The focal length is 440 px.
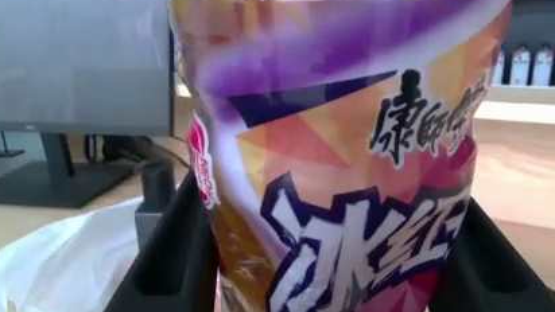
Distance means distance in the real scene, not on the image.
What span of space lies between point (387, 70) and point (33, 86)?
0.757 meters

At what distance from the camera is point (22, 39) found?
2.290ft

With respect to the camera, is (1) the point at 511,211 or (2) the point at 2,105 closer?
(1) the point at 511,211

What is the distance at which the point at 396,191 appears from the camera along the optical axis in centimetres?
7.4

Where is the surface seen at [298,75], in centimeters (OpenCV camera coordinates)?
(0.3, -1.2, 6.7)

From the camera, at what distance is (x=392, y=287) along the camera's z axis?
0.082m

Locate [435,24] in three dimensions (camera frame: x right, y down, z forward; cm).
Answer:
(2.3, -1.9, 6.5)

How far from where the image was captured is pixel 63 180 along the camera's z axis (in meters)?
0.767

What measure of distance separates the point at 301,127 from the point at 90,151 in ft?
2.788

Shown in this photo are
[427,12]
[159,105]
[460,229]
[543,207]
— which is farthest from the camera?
[159,105]

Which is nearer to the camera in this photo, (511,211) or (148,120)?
(511,211)

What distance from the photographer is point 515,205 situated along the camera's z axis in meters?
0.529

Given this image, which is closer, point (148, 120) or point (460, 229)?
point (460, 229)

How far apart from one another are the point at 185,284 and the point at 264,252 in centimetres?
1.7

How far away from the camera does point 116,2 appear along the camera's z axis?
0.671 m

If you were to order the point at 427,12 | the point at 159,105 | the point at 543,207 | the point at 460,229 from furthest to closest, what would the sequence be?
the point at 159,105 > the point at 543,207 > the point at 460,229 > the point at 427,12

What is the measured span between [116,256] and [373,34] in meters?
0.440

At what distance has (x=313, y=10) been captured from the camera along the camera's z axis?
0.207 ft

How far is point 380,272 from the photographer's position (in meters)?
0.080

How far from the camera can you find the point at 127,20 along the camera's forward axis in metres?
0.670

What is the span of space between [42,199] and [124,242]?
0.323 m

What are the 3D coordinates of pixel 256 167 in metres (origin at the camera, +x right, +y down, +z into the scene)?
(-0.003, 0.002, 0.075)

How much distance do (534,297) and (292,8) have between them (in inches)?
2.58
